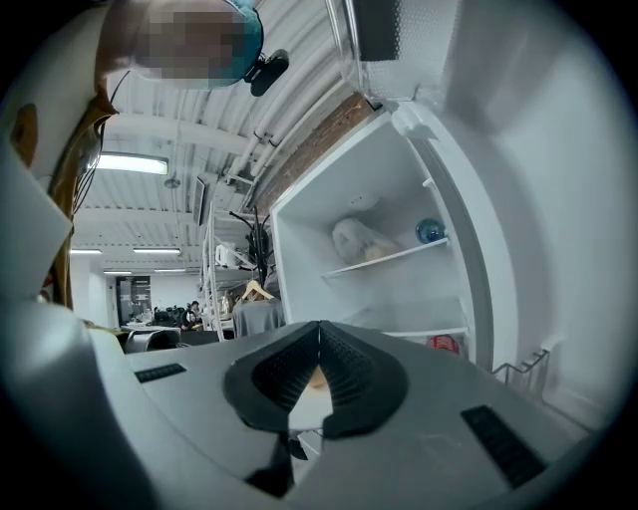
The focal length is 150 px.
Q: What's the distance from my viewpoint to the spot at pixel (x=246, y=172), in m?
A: 1.581 m
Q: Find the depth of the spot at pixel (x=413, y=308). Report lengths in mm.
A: 549 mm
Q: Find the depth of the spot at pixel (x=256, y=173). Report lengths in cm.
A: 152.1 cm
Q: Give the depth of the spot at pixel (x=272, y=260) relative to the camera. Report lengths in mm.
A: 953 mm
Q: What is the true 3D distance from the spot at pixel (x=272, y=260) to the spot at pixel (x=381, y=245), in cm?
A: 67.7 cm
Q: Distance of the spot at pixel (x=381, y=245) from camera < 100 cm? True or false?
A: true
